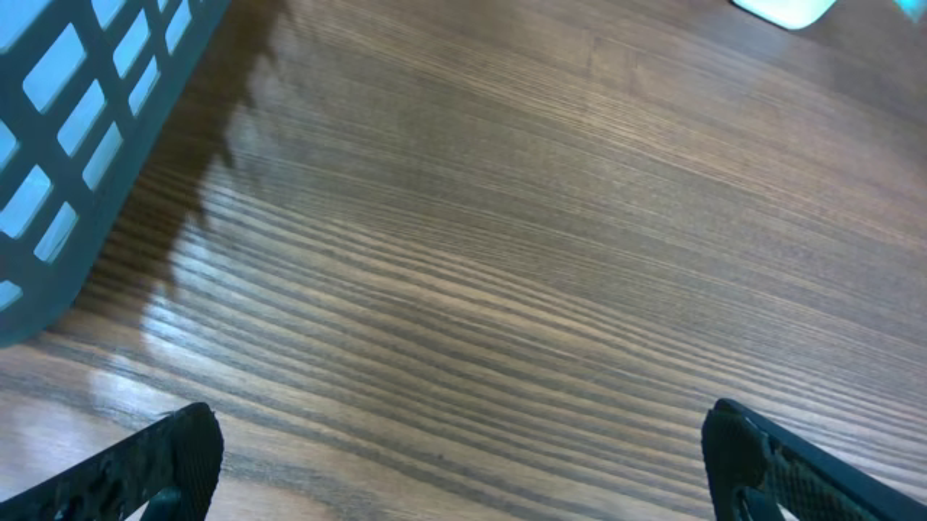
how much do i slide the jaws over and up or down so they're lined up on the basket located at x=97, y=55
Give it in inches.
Answer:
4.7 left; 2.6 up
How far ahead of the fingertips, along the approach axis, is the basket located at x=97, y=55? Give it in inches. Just the number.
Answer:
3.7
